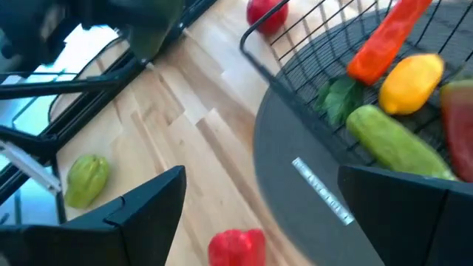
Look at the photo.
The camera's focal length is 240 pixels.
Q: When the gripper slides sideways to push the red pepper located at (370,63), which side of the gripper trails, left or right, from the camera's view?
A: left
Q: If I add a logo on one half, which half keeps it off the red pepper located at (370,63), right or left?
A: left
